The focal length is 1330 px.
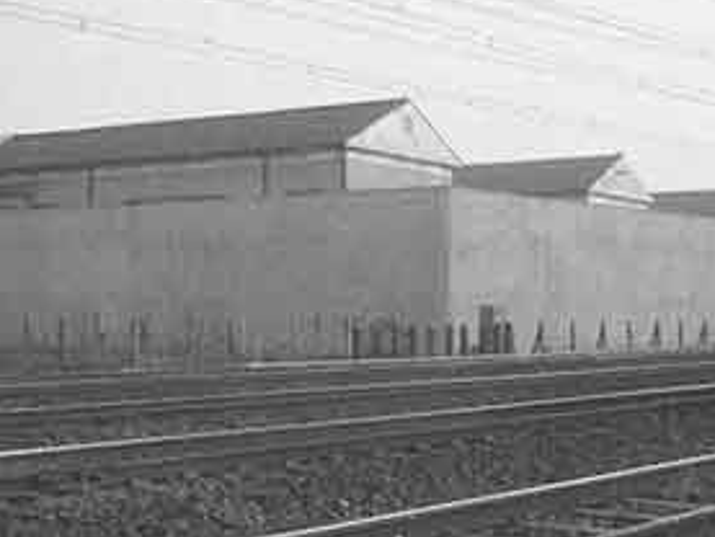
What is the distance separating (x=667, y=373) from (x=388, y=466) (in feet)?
45.4

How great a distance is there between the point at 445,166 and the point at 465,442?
37698 mm

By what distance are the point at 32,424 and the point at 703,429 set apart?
700 centimetres

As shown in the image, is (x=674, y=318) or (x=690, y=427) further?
(x=674, y=318)

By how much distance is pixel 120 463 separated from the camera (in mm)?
10571

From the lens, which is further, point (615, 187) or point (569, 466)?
point (615, 187)

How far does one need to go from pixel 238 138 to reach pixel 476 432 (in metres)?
34.7

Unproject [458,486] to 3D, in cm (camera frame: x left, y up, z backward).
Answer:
(-78, -170, -1045)

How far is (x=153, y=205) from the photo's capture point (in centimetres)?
4046

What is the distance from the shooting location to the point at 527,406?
1443cm

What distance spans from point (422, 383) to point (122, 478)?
31.7 ft

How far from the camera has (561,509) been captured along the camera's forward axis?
357 inches

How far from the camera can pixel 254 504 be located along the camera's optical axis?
950 centimetres

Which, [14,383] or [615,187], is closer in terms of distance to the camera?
[14,383]

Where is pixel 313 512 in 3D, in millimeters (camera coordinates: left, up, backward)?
(306, -1689, -9259)

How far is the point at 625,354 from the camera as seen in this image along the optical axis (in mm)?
35182

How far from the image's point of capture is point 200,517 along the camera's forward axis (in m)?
9.01

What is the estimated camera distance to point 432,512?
8032 mm

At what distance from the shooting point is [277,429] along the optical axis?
11825mm

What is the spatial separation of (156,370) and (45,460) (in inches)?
639

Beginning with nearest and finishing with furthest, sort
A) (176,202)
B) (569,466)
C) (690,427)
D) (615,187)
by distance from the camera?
1. (569,466)
2. (690,427)
3. (176,202)
4. (615,187)

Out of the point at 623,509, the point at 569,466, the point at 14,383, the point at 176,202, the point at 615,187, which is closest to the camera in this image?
the point at 623,509

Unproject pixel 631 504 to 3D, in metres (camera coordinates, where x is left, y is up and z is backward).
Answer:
(-1.90, -1.64, -9.35)
